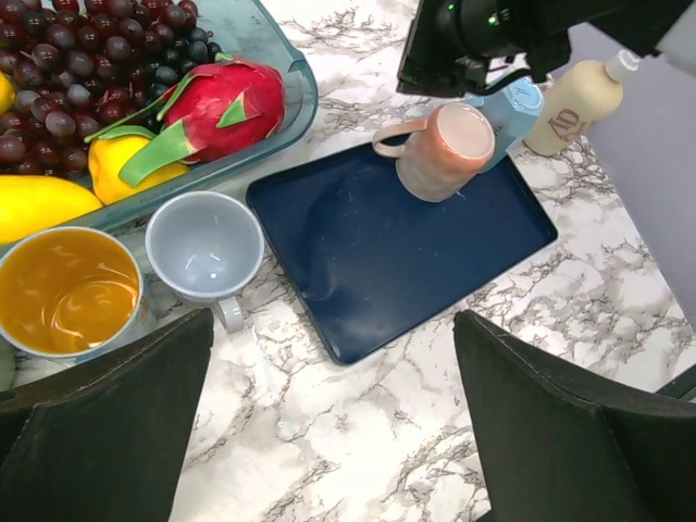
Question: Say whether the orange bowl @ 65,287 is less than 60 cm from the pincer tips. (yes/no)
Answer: yes

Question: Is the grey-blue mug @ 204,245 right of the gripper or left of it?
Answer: Looks like left.

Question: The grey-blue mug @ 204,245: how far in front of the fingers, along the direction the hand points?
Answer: 17.6 cm in the pointing direction.

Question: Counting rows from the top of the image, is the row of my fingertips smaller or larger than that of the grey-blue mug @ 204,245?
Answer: The row number is larger for the fingertips.

